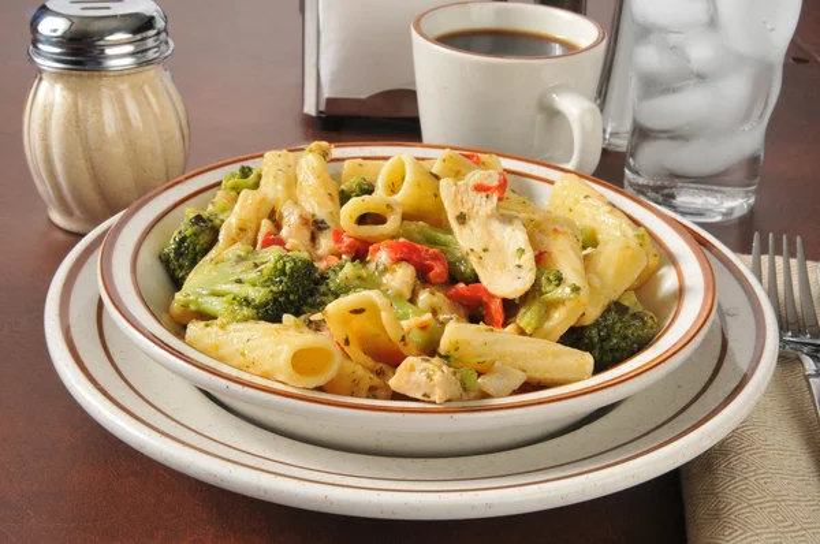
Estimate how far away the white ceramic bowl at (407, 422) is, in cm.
61.3
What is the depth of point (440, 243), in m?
0.685
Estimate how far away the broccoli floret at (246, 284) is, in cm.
65.7
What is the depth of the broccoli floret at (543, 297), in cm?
65.3
